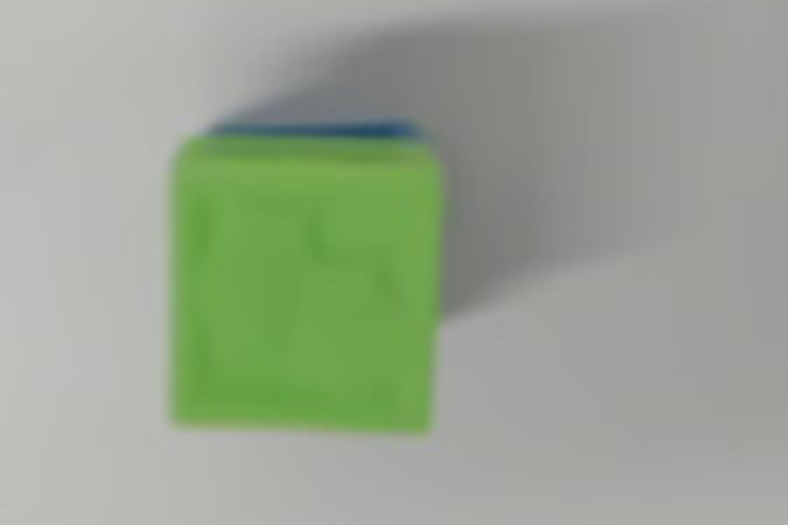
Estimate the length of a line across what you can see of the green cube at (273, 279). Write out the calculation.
Physical size ≈ 5.3 cm
Edge pixels: (176, 277), (439, 285)
Size in pixels = √((439 - 176)² + (285 - 277)²) = 263 px
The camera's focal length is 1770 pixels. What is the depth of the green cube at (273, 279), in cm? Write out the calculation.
Depth = focal length × physical size / size in pixels = 1770 × 5.3 / 263 = 35.7 cm
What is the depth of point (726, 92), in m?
0.444
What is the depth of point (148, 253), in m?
0.457
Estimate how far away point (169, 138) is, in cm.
44.9
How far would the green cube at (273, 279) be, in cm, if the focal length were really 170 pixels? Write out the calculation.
Depth = focal length × physical size / size in pixels = 170 × 5.3 / 263 = 3.4 cm
